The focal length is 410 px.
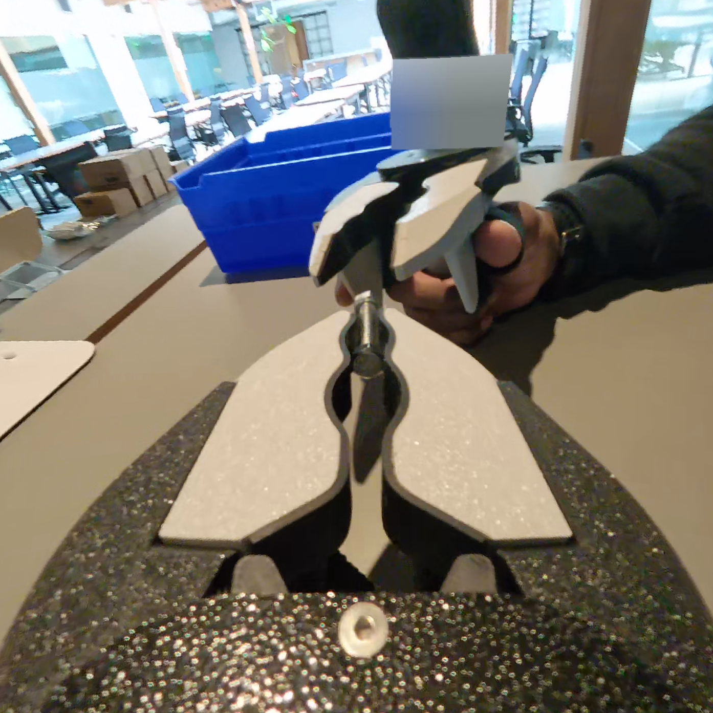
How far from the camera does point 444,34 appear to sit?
0.206 metres

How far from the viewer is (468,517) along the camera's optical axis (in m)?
0.067

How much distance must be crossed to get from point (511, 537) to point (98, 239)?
2477 mm

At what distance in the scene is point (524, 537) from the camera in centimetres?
6.4

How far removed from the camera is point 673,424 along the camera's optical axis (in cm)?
20.5

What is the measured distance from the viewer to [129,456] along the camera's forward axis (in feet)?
0.838

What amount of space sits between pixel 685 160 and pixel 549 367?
18.6 cm

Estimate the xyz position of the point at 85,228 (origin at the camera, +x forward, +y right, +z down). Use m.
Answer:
(2.144, -1.377, -0.655)

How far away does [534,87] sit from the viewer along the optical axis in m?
3.483

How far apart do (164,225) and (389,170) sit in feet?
1.727

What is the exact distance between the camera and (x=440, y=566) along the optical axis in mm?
71

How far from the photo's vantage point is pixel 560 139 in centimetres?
348.4

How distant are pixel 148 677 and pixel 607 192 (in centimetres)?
35.7

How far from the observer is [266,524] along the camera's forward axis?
66 mm

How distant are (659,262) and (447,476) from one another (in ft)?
1.062

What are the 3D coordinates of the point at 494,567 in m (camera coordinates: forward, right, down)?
(0.062, 0.021, 0.032)

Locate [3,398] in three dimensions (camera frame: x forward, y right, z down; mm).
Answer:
(323, -267, 32)

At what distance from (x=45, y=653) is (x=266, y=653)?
1.11 inches
